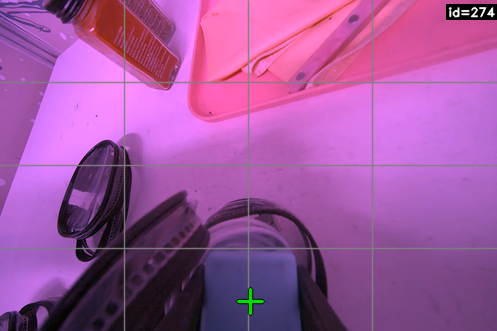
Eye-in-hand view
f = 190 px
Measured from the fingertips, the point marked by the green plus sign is 2.1 centimetres away.
